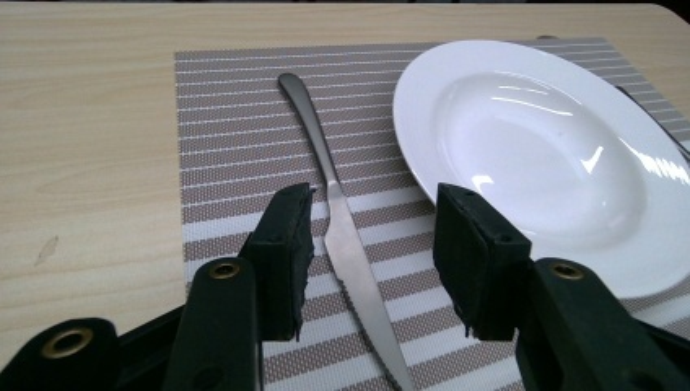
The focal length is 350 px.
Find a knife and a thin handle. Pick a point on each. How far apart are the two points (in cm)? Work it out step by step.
Knife: at (349, 259), depth ≈ 20.2 cm
Thin handle: at (290, 83), depth ≈ 26.5 cm
Offset in the image plane ≈ 12.8 cm
Depth offset = 26.5 - 20.2 = 6.3 cm
Straight-line distance = sqrt(offset in the image plane^2 + depth offset^2) = sqrt(12.8^2 + 6.3^2) = 14.3 cm
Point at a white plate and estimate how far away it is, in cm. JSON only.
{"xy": [518, 129], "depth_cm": 27.8}
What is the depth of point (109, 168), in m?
0.208
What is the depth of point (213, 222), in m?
0.201
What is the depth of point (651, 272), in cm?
19.4
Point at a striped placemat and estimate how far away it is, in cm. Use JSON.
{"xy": [244, 152], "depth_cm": 23.1}
